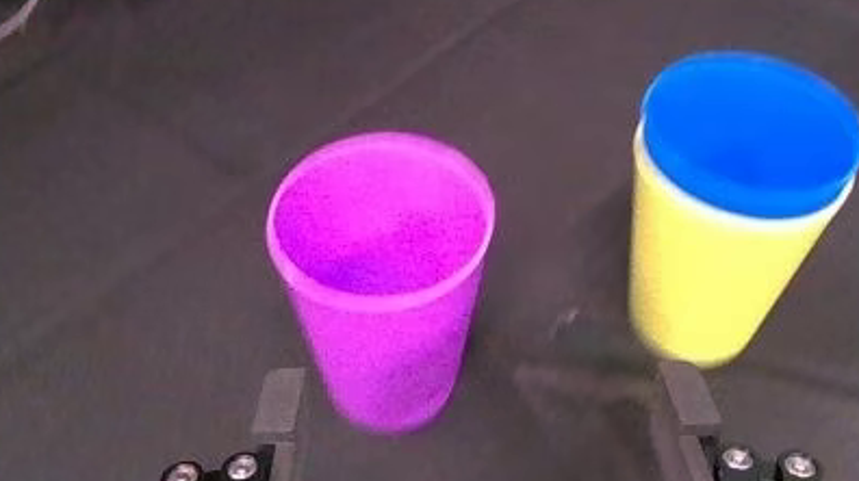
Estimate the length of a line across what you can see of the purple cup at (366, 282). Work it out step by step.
Actual size ≈ 9.1 cm
Edge pixels: (336, 406), (403, 133)
Size in pixels = √((403 - 336)² + (406 - 133)²) = 281 px
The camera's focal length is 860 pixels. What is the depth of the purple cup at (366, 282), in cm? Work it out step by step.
Distance = focal length × actual size / size in pixels = 860 × 9.1 / 281 = 27.9 cm
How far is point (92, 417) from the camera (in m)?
0.28
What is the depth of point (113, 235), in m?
0.35
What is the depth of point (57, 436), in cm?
28.0
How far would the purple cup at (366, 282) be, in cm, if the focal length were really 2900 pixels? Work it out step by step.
Distance = focal length × actual size / size in pixels = 2900 × 9.1 / 281 = 93.9 cm
